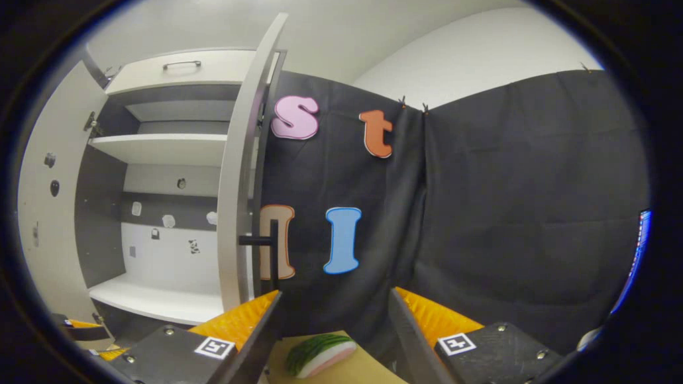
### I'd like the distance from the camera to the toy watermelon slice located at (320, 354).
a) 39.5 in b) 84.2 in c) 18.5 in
c)

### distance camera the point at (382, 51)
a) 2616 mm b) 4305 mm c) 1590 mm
c)

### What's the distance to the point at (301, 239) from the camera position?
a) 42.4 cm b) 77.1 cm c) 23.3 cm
b)

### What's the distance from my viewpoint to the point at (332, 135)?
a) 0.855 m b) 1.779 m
a)

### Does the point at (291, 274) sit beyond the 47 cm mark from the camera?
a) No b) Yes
b)

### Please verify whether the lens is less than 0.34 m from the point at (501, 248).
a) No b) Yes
a)

